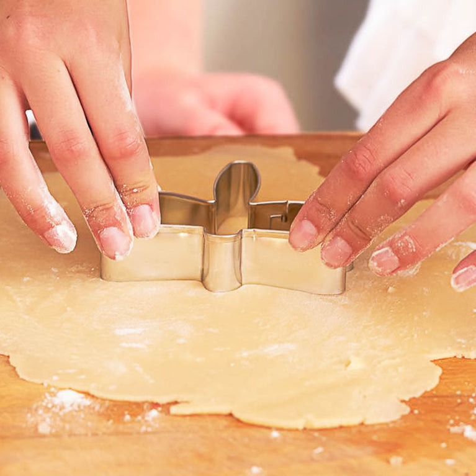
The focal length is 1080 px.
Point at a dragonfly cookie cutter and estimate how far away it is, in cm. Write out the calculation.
Location: (227, 242)
Endpoints: (102, 255), (344, 269)
Size in pixels = √((344 − 102)² + (269 − 255)²) = 242 px
Physical size ≈ 9.8 cm
Depth = focal length × physical size / size in pixels = 1080 × 9.8 / 242 = 43.7 cm
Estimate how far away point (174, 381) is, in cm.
38.1
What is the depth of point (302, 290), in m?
0.438
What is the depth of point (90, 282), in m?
0.441
